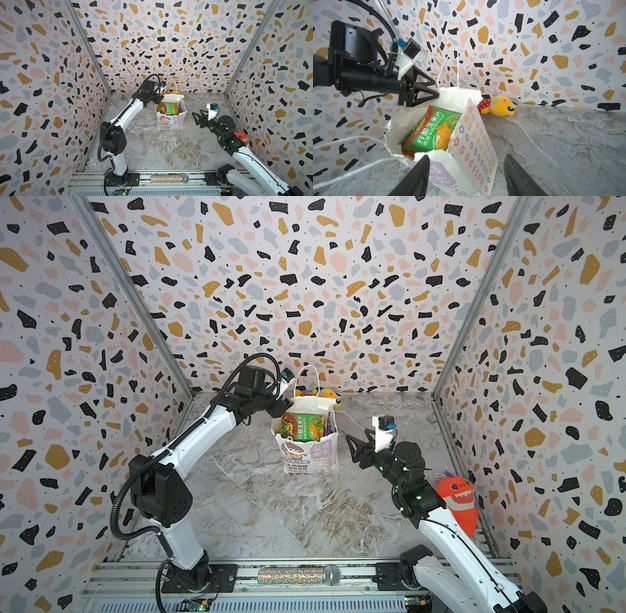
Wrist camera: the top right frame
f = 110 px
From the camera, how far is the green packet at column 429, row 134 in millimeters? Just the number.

236

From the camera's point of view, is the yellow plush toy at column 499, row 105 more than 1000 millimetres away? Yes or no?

No

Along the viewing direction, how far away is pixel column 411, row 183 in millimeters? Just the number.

64

